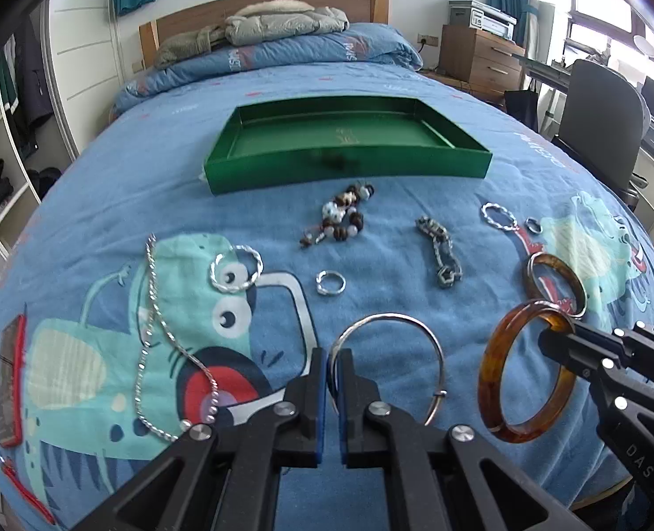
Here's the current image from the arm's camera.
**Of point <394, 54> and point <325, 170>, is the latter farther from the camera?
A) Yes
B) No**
B

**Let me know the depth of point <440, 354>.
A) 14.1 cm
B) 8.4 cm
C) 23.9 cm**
A

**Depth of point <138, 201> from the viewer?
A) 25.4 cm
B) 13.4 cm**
A

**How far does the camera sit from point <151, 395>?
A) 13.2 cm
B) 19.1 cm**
A

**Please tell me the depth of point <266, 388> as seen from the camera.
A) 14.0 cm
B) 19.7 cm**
A

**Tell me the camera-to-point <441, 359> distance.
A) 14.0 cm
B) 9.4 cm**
A

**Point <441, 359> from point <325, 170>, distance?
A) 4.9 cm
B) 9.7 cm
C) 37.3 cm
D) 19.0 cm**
D

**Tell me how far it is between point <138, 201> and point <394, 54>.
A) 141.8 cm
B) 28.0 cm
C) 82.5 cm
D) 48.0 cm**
A

